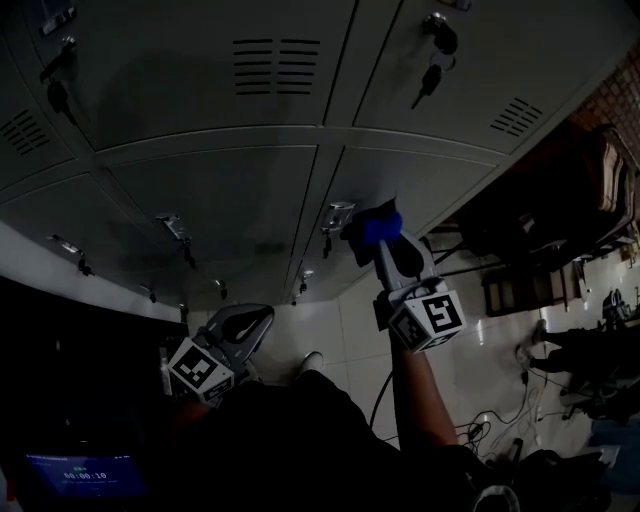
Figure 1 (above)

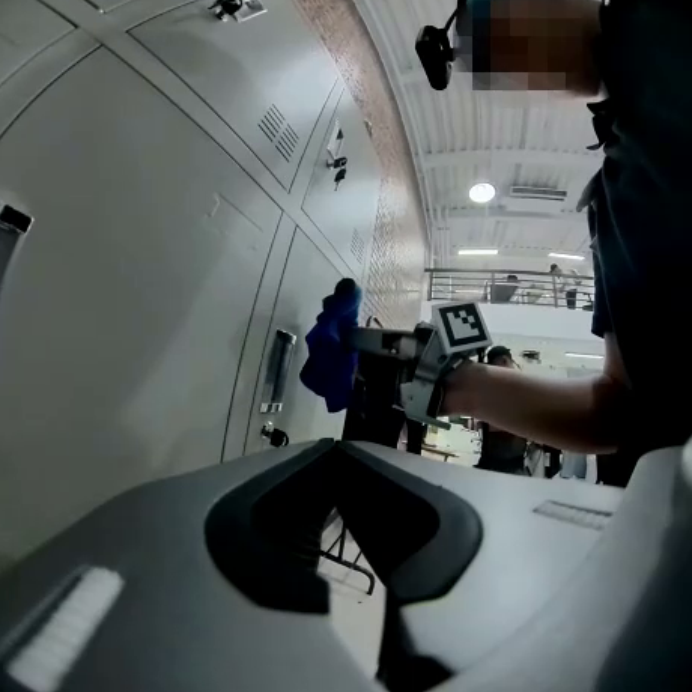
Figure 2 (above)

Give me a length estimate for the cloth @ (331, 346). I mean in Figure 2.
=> around 15.9cm
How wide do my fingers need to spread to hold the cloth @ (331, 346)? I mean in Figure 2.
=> around 6.9cm
